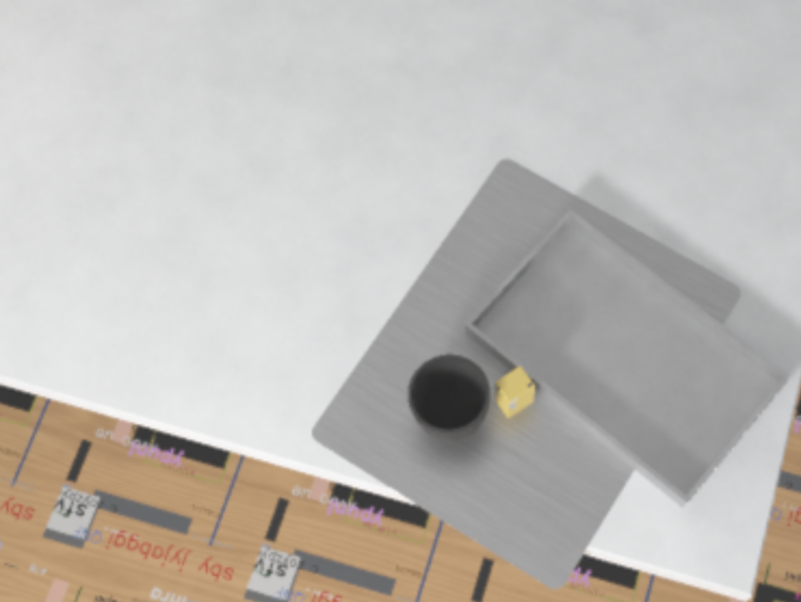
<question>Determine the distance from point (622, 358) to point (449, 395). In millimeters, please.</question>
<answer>161</answer>
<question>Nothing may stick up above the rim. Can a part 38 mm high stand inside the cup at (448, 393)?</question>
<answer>Yes</answer>
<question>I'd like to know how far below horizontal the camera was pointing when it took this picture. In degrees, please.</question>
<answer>68</answer>
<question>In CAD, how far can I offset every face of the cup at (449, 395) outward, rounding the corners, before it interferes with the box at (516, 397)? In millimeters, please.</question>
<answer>6</answer>
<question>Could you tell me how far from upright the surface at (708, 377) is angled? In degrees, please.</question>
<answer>90</answer>
